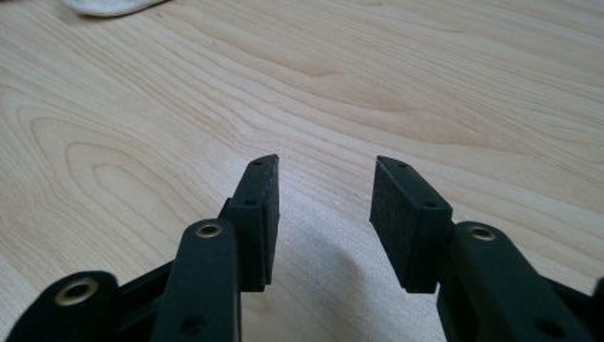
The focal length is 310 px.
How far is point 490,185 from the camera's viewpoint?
0.14 metres

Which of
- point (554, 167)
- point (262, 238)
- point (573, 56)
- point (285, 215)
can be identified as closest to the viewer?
point (262, 238)

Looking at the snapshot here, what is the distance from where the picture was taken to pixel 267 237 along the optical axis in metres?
0.08

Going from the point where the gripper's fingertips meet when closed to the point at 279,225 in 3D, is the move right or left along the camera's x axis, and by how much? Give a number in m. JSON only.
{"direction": "left", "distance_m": 0.018}

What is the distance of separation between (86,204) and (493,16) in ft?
0.96

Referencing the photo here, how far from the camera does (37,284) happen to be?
113 mm

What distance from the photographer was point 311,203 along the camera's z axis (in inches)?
5.34

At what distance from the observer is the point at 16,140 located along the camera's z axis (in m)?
0.15

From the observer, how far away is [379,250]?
0.12 metres

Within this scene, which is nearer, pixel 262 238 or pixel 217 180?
pixel 262 238

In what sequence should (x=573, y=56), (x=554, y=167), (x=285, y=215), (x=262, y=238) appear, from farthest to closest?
(x=573, y=56), (x=554, y=167), (x=285, y=215), (x=262, y=238)

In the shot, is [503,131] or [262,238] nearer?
[262,238]

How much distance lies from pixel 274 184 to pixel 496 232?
58 millimetres

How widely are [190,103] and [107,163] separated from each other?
0.05 metres

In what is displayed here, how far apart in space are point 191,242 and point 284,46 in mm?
169

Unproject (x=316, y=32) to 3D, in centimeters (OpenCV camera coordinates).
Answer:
(1.1, -9.6, 21.4)

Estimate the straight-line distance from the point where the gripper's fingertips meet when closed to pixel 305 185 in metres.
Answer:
0.03

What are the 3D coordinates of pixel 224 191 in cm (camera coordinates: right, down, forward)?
(-3.4, 0.9, 13.7)

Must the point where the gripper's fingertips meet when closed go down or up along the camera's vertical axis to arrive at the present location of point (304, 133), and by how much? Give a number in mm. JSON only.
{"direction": "up", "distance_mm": 26}

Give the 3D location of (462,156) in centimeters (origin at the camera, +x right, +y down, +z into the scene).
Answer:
(8.0, -0.7, 15.4)

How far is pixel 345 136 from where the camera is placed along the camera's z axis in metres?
0.16

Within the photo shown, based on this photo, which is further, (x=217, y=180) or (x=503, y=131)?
(x=503, y=131)

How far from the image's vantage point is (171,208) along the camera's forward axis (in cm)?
13.1

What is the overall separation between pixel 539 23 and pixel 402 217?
9.85 inches

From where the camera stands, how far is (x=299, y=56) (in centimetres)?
19.7

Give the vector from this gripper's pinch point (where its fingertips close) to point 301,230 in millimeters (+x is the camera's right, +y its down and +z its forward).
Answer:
(-9, 18, 16)
